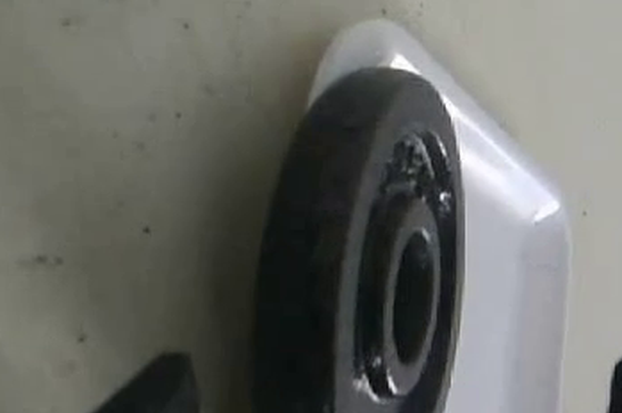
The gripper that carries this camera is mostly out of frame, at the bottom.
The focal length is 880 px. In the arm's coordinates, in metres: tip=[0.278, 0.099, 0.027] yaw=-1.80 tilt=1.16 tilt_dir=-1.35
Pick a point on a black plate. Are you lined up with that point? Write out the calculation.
Black plate: at (325, 323)
Where the gripper would land, going straight down: (145, 380)
Offset right in the picture ≈ 0.010 m
Offset up in the picture ≈ 0.010 m
Picture right, in the arm's axes = (cos(yaw), sin(yaw)) = (cos(-1.80), sin(-1.80)) = (-0.227, -0.974)
Picture up, in the arm's axes = (-sin(yaw), cos(yaw)) = (0.974, -0.227)
Move = offset right · picture right + offset up · picture up = 0.010 · (-0.227, -0.974) + 0.010 · (0.974, -0.227) = (0.007, -0.012) m
Goal = tip + move = (0.278, 0.099) + (0.007, -0.012) = (0.285, 0.087) m
Distance to move = √(0.007² + (-0.012)²) = 0.014 m
Lined up (within 0.02 m)? 0.014 < 0.02, so yes
